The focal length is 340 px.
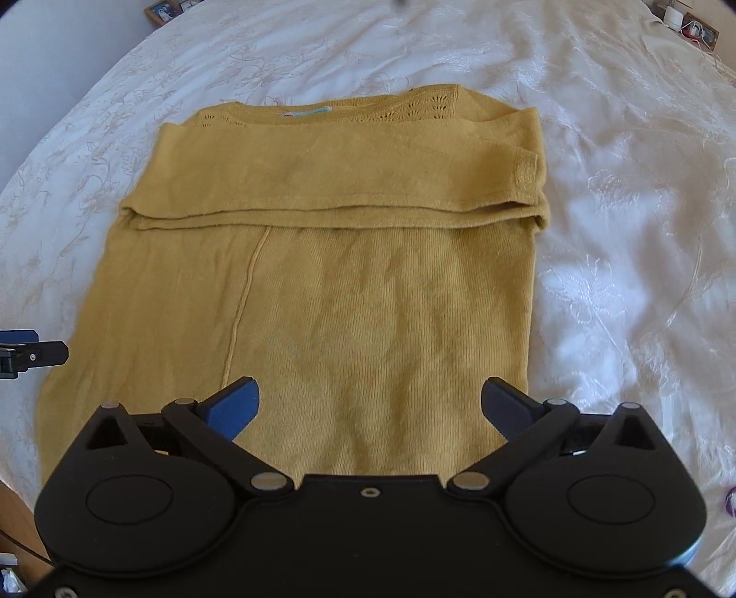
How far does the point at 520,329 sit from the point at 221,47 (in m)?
0.683

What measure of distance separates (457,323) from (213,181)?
25.0cm

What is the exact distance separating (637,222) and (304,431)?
0.953 ft

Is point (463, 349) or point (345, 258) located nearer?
point (463, 349)

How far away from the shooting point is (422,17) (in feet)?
1.406

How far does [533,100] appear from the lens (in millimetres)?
286

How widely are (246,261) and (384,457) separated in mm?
163

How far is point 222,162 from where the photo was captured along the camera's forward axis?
294 millimetres

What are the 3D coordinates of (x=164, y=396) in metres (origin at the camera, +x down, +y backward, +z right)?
(0.065, -0.202, -0.146)

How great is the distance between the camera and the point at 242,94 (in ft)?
1.162

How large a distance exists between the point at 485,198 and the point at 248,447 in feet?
0.740

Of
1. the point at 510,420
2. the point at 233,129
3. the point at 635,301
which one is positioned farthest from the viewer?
the point at 233,129

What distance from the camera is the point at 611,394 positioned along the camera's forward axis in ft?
0.536

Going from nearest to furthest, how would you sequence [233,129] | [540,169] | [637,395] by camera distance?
1. [637,395]
2. [540,169]
3. [233,129]

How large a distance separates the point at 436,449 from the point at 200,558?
14.8 centimetres

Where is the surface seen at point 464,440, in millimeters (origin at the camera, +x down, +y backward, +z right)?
(72, -166, 49)

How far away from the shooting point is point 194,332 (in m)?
0.219

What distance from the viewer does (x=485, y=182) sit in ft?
0.765

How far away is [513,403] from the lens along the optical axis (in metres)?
0.101

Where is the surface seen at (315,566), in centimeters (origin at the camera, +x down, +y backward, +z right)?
(3.7, -3.7, -0.8)

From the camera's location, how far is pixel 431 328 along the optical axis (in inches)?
7.83

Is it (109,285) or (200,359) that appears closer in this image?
(200,359)

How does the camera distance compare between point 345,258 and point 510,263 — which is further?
point 345,258
